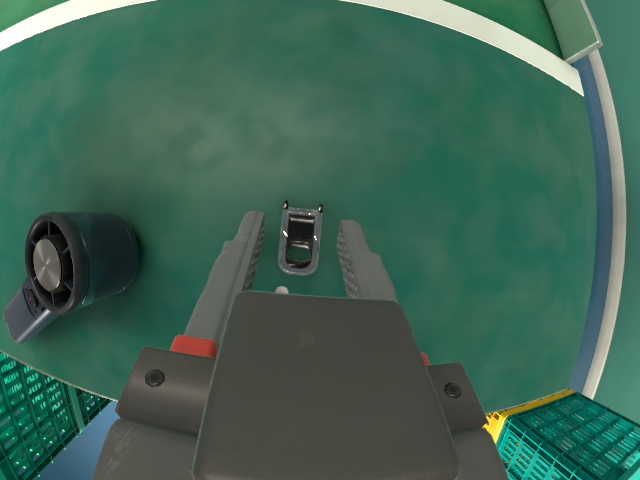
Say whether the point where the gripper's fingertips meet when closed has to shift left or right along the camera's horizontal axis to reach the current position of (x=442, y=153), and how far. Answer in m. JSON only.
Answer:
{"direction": "right", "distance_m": 0.102}

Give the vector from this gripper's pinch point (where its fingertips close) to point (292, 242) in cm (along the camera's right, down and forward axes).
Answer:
(-0.7, 0.8, 1.6)

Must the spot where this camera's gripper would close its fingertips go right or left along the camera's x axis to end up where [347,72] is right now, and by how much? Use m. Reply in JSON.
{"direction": "right", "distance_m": 0.031}

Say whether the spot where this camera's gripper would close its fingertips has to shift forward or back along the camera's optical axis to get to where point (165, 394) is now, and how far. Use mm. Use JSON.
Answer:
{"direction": "back", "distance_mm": 120}

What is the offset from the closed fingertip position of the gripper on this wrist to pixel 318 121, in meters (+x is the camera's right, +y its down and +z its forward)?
(0.010, -0.074, 0.019)

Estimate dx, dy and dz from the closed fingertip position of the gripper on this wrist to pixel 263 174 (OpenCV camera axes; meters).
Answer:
(-0.026, -0.036, 0.016)

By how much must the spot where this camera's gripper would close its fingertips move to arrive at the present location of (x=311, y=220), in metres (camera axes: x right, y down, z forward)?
(0.005, -0.006, 0.017)

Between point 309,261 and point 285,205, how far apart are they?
1.52 inches

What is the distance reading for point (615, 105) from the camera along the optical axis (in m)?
1.005

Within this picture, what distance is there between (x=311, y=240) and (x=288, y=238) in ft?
0.048

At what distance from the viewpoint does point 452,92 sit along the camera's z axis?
197mm

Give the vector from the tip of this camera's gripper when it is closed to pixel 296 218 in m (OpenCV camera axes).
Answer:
(-0.004, -0.007, 0.016)

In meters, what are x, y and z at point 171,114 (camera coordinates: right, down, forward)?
(-0.106, -0.090, 0.176)

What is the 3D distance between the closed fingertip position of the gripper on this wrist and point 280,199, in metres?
0.030

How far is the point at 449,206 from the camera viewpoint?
0.198 m

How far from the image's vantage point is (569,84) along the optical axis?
0.215 meters

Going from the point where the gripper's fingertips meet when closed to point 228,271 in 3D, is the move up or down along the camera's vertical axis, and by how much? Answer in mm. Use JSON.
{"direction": "down", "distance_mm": 19}

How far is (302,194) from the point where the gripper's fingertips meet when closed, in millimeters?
30

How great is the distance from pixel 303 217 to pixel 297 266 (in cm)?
3.1

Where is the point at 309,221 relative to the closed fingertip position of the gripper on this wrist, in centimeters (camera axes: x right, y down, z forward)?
(0.4, -0.5, 1.7)
